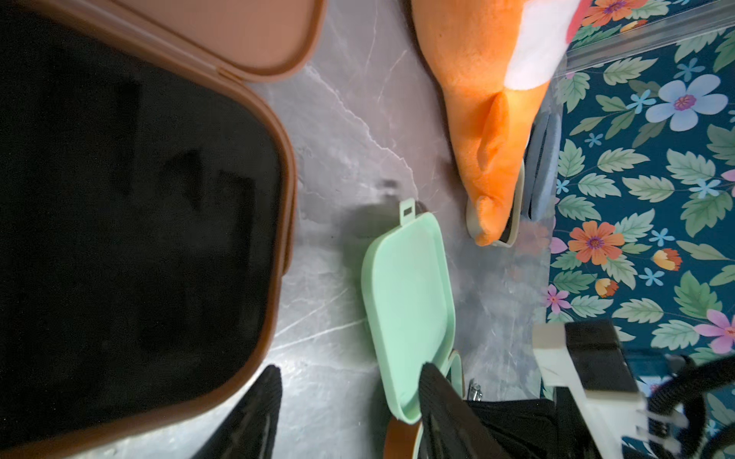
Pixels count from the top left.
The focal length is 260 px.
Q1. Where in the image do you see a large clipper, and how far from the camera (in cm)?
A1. not in frame

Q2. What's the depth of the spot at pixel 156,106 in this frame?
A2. 7.7 centimeters

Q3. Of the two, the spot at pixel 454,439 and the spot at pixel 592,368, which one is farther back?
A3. the spot at pixel 592,368

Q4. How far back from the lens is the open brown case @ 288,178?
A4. 10.4 centimeters

